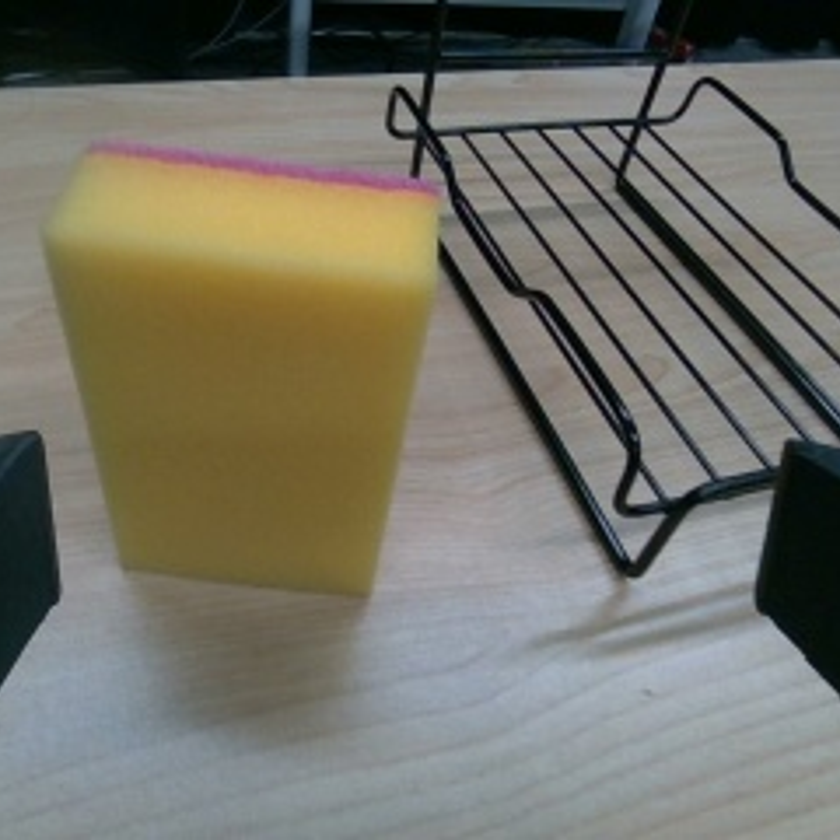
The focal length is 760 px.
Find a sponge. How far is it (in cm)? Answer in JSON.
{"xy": [243, 271], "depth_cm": 13.1}
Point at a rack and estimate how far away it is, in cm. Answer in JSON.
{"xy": [687, 355], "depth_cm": 28.7}
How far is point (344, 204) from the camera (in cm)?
14.0
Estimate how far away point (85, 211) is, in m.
0.133
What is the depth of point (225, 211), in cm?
13.6
